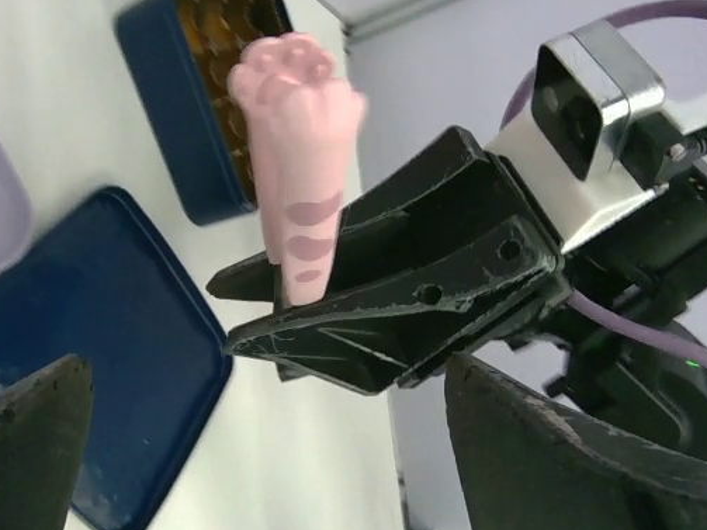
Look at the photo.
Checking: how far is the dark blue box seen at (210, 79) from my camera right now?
Approx. 48.4 centimetres

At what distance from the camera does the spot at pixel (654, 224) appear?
Approx. 28.5 centimetres

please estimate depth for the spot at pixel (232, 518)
Approx. 47.0 centimetres

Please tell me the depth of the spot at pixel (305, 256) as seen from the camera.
Approx. 20.0 centimetres

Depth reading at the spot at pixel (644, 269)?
Approx. 29.9 centimetres

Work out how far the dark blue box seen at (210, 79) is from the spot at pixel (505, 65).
Approx. 47.9 centimetres

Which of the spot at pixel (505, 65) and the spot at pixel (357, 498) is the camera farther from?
The spot at pixel (505, 65)

